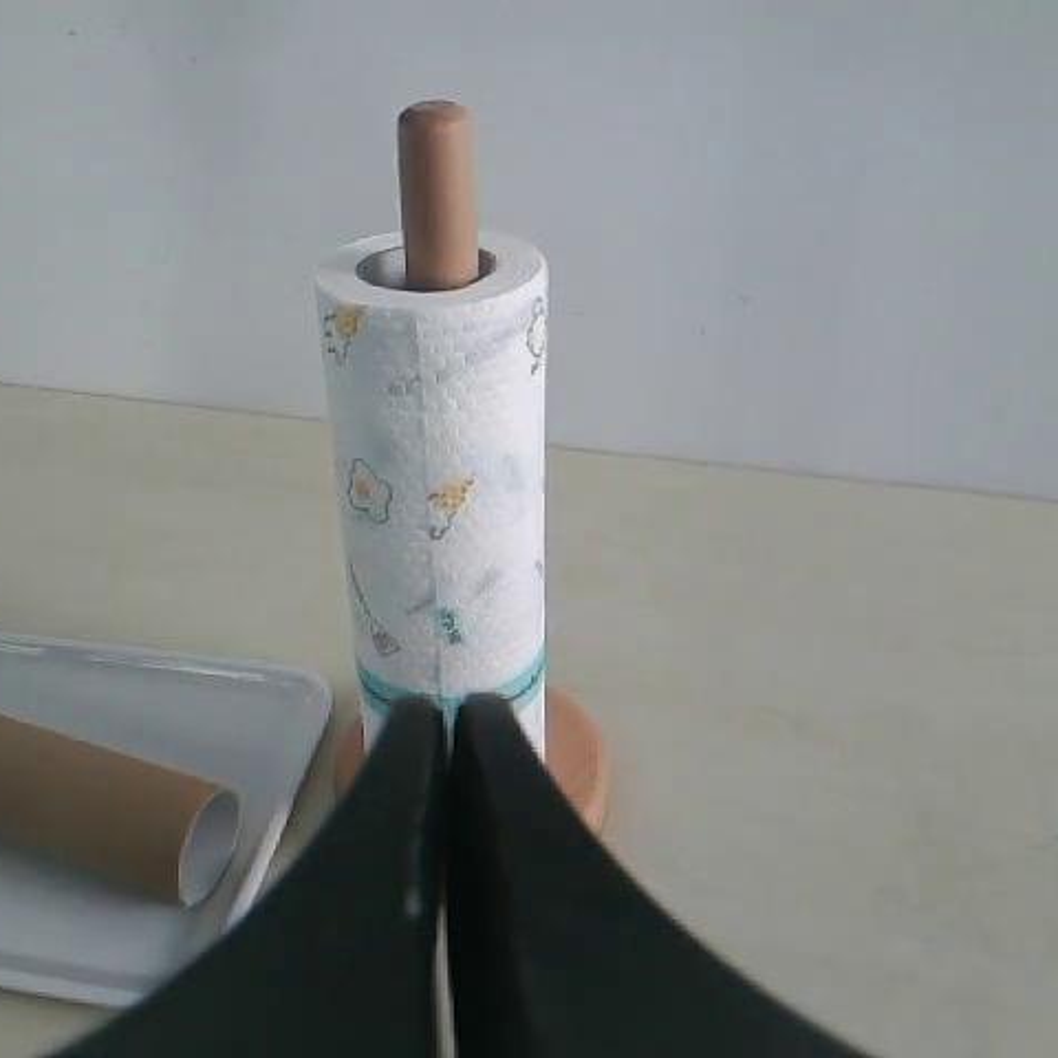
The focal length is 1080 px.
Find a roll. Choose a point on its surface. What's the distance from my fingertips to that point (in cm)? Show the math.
Where the fingertips would meet: at (452, 771), depth ≈ 12.0 cm
Roll: at (433, 373), depth ≈ 36.1 cm
Ahead = object depth - fingertip depth = 36.1 - 12.0 = 24.1 cm
Right of the fingertips ≈ -0.7 cm
Down from the fingertips ≈ -6.8 cm
Straight-line distance = √(ahead² + right² + down²) = √(24.1² + (-0.7)² + (-6.8)²) = 25.1 cm
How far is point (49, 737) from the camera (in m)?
0.499
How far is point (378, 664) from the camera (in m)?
0.436
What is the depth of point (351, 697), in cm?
57.9
